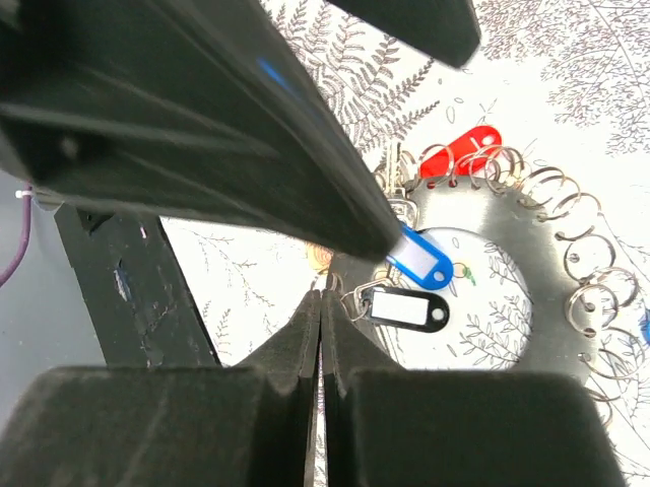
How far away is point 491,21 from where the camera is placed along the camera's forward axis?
20.6 cm

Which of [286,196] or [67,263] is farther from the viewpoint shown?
[67,263]

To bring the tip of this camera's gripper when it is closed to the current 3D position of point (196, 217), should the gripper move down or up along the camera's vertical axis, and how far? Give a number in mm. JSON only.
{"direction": "up", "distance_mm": 26}

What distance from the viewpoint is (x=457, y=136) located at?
0.697 feet

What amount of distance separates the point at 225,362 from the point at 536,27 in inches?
10.84

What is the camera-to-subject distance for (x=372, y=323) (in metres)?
0.228

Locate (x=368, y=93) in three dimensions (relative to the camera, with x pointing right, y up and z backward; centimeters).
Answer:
(2.6, 9.3, -23.9)

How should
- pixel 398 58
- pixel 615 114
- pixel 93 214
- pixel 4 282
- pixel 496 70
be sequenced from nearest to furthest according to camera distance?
pixel 615 114 < pixel 496 70 < pixel 398 58 < pixel 93 214 < pixel 4 282

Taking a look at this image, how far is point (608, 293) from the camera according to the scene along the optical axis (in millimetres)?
177

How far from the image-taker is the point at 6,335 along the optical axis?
450 mm

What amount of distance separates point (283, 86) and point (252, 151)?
0.053 ft

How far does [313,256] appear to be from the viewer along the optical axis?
0.834ft

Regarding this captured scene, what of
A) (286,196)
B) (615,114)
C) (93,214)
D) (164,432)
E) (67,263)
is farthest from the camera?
(67,263)

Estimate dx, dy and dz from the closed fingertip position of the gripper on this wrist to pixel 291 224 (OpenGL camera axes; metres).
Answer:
(-0.006, 0.024, 0.060)

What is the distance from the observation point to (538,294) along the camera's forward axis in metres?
0.191

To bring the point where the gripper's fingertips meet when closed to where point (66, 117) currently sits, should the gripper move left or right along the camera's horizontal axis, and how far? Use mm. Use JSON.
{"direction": "left", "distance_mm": 44}

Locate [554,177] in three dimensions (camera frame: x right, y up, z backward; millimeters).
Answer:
(109, 34, -189)

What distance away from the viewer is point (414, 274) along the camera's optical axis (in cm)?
21.6

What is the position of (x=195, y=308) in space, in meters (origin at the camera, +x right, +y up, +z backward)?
(-0.099, -0.047, -0.304)

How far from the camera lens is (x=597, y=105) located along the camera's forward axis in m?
0.182

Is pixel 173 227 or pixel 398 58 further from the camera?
pixel 173 227

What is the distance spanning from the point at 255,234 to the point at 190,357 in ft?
0.367

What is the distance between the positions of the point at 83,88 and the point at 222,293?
0.229m

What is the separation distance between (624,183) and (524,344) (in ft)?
0.282

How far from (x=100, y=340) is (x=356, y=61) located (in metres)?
0.322

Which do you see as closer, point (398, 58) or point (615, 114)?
point (615, 114)

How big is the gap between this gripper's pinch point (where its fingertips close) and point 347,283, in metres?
0.090
